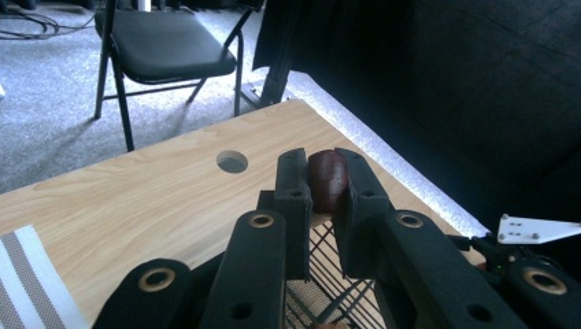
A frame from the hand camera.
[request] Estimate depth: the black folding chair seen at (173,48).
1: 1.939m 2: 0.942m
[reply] 2
